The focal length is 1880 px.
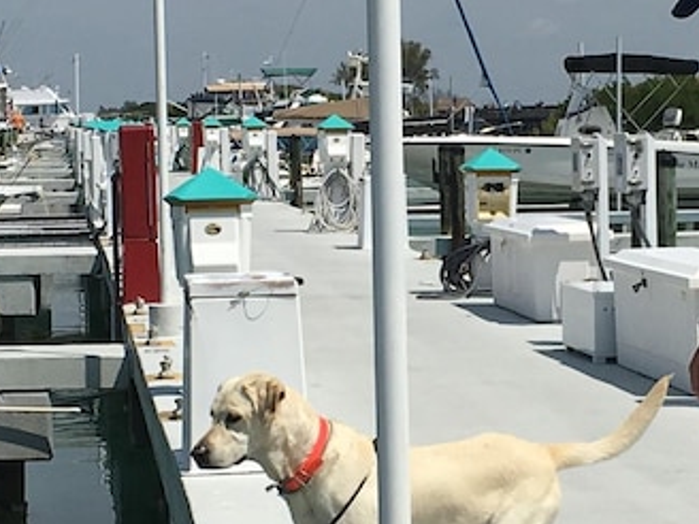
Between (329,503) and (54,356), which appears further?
(54,356)

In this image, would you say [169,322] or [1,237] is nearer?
[169,322]

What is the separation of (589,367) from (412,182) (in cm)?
3599

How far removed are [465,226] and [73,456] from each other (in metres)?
8.17

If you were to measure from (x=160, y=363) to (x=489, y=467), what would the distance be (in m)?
7.18

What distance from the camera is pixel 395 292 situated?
3.99 m

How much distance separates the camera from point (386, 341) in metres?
3.97

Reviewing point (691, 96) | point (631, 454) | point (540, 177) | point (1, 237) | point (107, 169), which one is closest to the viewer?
point (631, 454)

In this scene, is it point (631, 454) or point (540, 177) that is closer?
point (631, 454)

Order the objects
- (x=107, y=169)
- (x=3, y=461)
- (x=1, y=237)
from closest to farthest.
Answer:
(x=3, y=461), (x=1, y=237), (x=107, y=169)

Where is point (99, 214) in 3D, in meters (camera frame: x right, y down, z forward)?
(-3.84, -0.74, 29.15)

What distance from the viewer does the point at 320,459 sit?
16.5ft

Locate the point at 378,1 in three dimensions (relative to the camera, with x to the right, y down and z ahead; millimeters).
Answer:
(59, -537, 3882)

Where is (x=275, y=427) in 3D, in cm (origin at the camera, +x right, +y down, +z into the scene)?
(-20, 44, 504)

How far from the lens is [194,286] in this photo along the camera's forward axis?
27.0ft

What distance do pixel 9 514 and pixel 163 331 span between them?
2171mm

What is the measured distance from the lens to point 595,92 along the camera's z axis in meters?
39.5

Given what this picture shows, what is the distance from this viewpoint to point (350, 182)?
2593cm

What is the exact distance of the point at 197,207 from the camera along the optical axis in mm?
12446

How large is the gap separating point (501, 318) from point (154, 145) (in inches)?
133

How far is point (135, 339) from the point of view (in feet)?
45.5

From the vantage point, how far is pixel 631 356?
39.1 ft

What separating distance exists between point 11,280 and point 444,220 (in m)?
6.08
